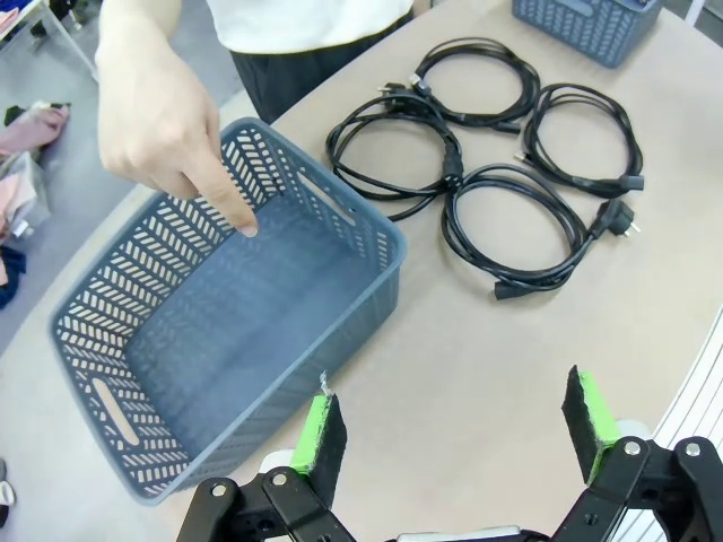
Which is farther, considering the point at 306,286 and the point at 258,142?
the point at 306,286

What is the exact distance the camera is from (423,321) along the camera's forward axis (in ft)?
1.340

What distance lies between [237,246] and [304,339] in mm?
140

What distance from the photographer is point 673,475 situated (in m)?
0.069

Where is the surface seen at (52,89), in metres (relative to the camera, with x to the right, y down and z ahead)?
(-2.529, -1.525, 2.381)

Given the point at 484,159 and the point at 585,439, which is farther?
the point at 484,159

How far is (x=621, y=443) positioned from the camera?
7.9cm

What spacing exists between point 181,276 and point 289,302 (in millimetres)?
139

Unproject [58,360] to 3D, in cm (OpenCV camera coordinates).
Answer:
(-29.4, 8.1, 31.2)

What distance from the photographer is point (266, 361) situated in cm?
41.1

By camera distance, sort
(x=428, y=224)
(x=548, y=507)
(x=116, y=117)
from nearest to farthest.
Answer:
(x=116, y=117) < (x=548, y=507) < (x=428, y=224)

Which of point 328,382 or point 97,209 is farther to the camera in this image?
point 97,209

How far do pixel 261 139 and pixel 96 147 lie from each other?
7.432 feet

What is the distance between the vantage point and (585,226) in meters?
0.418

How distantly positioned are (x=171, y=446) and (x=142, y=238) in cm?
21.4

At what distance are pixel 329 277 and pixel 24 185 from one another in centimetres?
232.4

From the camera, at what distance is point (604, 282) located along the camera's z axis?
1.288 ft

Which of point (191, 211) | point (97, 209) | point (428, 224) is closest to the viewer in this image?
point (191, 211)

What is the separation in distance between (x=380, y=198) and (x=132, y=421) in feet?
1.176

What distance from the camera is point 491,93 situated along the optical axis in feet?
1.638

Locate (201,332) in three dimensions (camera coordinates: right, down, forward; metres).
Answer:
(-0.181, 0.062, 0.432)

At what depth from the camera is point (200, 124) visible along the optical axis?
0.230 m

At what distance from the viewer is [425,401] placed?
1.250ft
